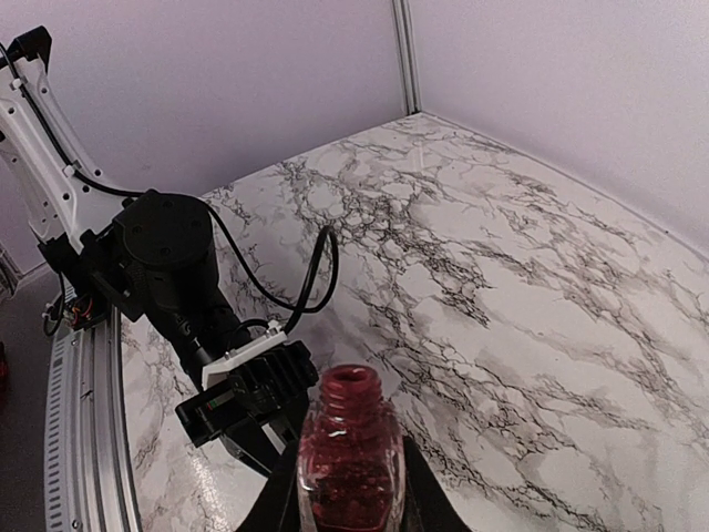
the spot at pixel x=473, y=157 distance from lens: 63.5 centimetres
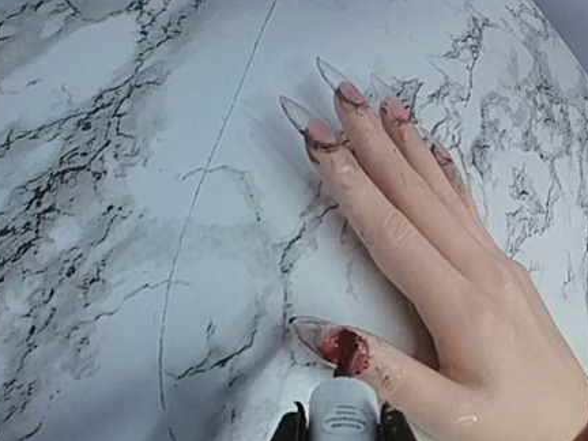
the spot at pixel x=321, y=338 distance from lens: 12.5 centimetres
